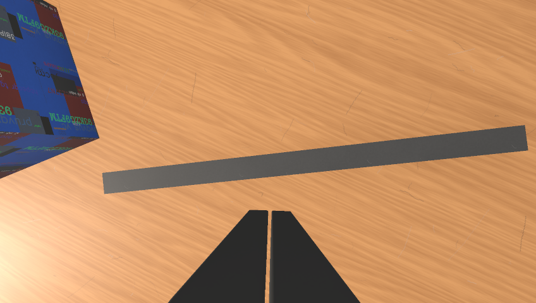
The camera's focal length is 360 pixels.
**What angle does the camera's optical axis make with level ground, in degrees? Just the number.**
80

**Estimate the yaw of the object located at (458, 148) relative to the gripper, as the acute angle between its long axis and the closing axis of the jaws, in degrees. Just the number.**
8

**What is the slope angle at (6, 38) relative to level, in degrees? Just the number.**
90

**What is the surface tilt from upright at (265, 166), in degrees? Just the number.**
90

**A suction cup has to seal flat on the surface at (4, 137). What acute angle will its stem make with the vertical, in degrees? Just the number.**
90

